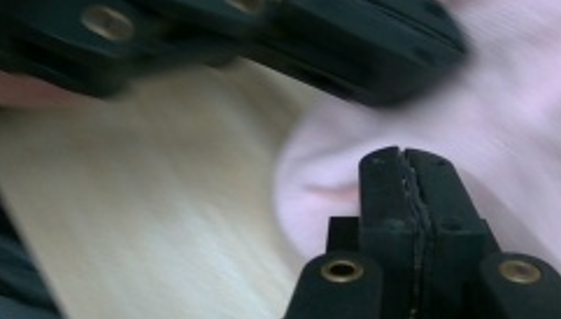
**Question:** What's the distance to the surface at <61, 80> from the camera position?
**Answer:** I'd say 8.9 cm.

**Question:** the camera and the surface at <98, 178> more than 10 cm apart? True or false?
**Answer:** True.

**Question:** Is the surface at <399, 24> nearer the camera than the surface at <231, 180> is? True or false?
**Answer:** True.

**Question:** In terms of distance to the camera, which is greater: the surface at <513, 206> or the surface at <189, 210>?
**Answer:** Farther: the surface at <189, 210>

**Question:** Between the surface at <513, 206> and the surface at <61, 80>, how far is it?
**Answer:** About 8.2 cm apart.

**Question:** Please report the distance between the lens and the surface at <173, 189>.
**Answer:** It's 14.3 cm away.

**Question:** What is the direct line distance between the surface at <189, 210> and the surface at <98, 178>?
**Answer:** Straight line: 3.2 cm.

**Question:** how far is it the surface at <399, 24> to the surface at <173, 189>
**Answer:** 7.7 cm or so.

